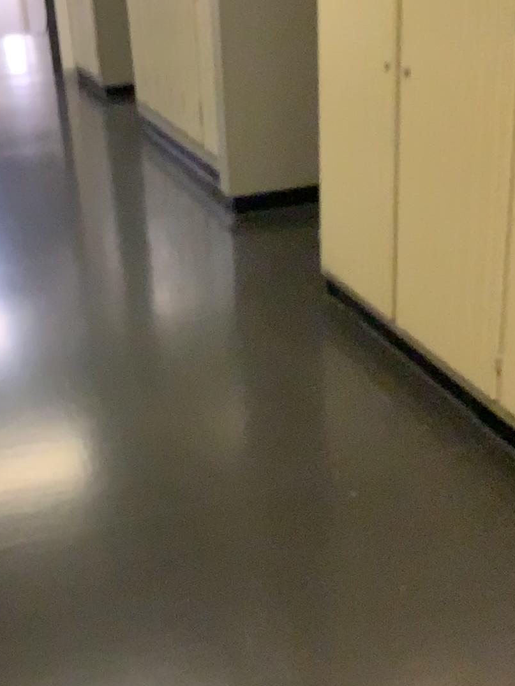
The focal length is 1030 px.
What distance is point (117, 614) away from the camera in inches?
89.5

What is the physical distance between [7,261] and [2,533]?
2204 millimetres

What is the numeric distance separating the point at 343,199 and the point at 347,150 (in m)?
0.18

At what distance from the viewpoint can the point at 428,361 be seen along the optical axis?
3238 millimetres

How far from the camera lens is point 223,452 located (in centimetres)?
293

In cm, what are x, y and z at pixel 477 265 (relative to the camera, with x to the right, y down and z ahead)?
(59, -21, 282)

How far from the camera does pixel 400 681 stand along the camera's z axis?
2.05 meters

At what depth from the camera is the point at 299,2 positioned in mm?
4918

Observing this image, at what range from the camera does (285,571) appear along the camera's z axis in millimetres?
2401

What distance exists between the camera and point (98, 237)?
4775mm

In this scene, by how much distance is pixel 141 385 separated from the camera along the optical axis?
336 centimetres

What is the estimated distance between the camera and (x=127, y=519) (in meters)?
2.62

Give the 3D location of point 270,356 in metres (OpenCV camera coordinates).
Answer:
(0.05, 0.05, 3.53)

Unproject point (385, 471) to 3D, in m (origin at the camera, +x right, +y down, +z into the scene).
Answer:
(0.34, 0.35, 2.79)
